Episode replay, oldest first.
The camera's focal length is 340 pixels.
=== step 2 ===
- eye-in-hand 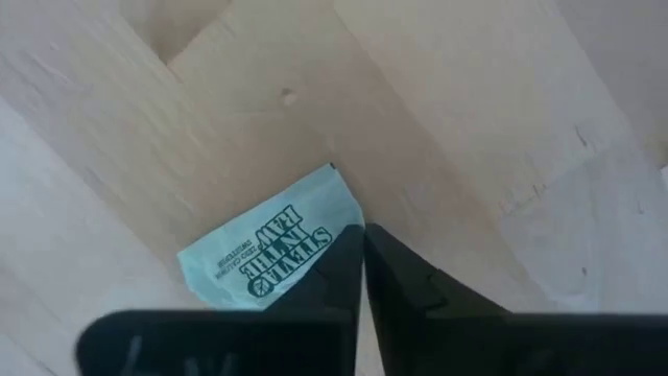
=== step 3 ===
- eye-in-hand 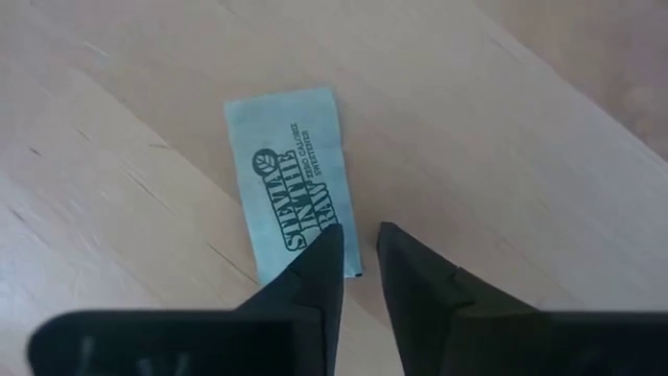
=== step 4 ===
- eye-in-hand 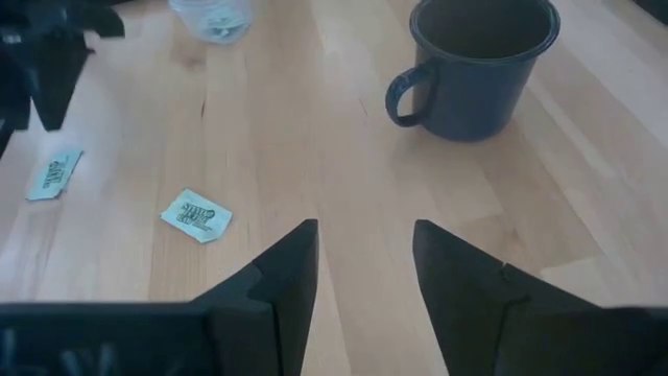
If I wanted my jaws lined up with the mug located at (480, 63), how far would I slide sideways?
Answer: Right 8.6 cm
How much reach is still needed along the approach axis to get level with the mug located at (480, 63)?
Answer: 14.4 cm
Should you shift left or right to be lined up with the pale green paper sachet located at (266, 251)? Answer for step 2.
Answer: Left
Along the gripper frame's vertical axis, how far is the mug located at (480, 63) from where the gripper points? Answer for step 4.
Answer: Up 5.5 cm
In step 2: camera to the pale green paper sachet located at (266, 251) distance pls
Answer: 10.8 cm
